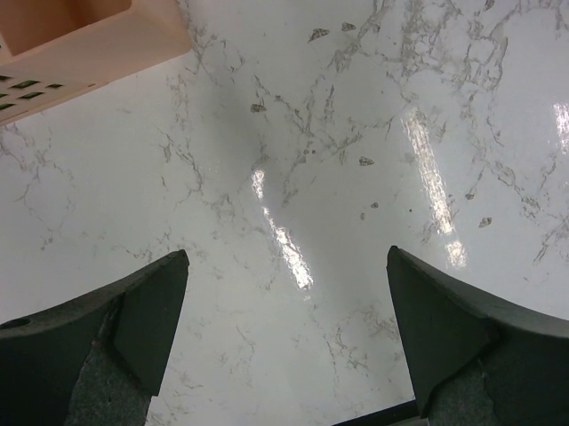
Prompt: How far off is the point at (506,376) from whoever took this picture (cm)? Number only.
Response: 7

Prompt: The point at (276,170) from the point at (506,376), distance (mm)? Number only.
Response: 203

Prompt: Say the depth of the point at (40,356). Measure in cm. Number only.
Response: 6

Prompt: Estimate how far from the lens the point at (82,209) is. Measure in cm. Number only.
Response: 26

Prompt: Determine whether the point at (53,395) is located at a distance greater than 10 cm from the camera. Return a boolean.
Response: False

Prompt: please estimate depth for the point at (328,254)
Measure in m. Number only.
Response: 0.27

